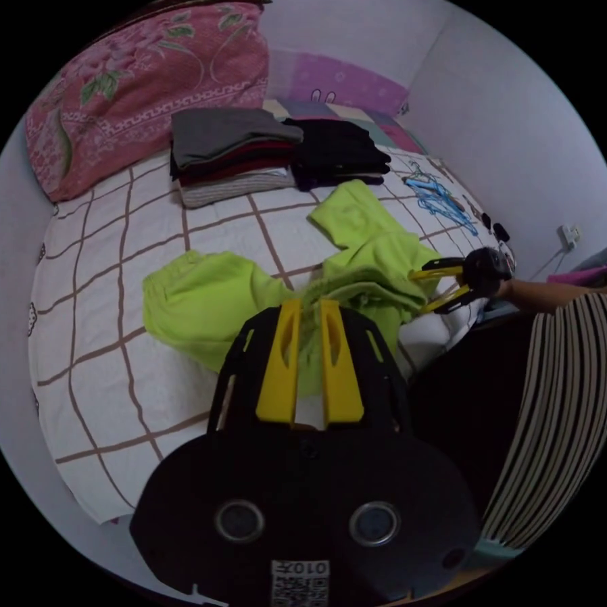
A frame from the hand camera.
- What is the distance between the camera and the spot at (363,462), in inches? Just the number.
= 1.7
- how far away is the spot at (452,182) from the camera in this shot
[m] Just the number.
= 0.932
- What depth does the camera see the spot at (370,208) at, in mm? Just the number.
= 492
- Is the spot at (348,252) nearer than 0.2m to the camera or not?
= no
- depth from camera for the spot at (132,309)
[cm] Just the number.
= 29.1
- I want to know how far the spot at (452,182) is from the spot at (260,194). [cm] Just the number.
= 140.1
